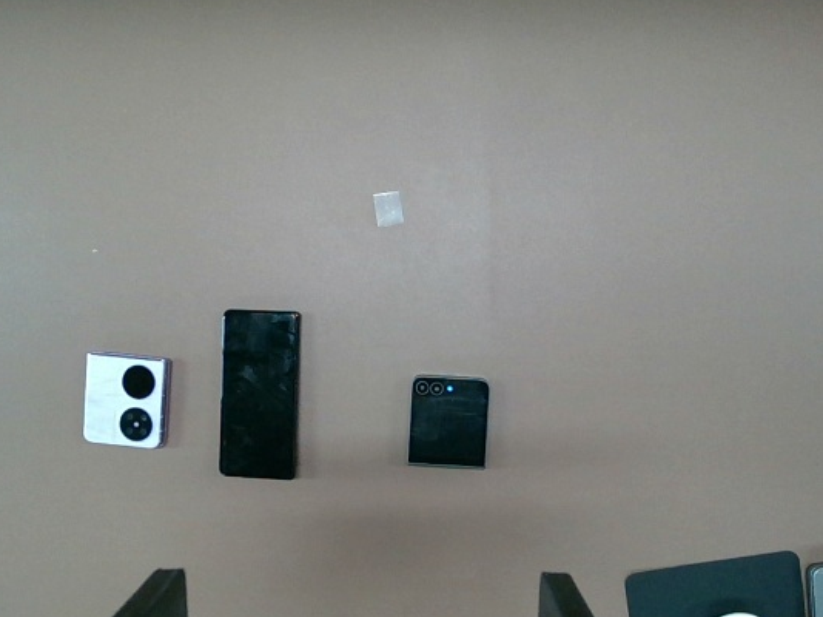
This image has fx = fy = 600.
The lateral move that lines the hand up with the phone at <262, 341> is 11.9 centimetres left.
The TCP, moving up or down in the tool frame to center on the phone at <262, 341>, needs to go 4.5 centimetres up.
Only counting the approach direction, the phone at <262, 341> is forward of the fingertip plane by 39.3 centimetres.
